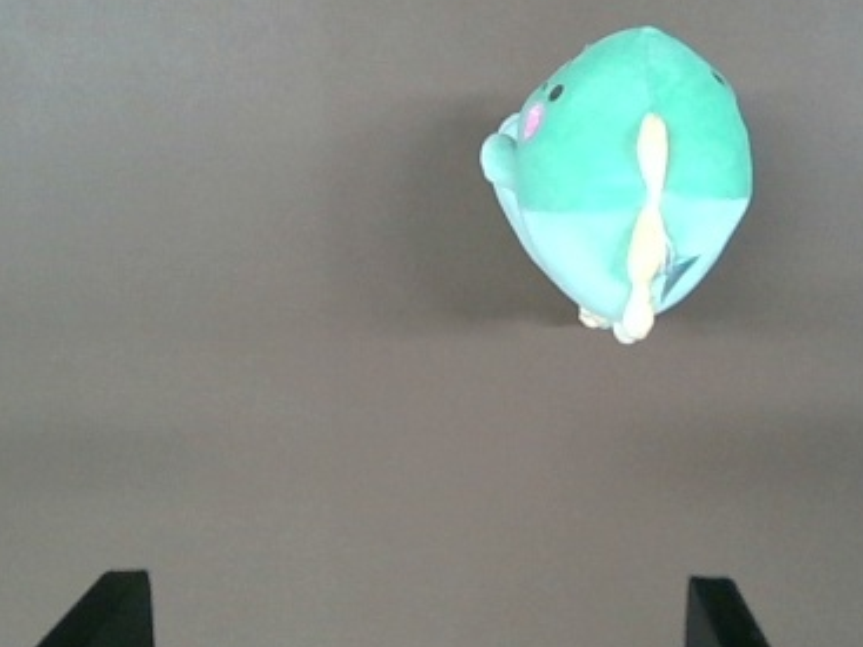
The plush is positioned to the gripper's right.
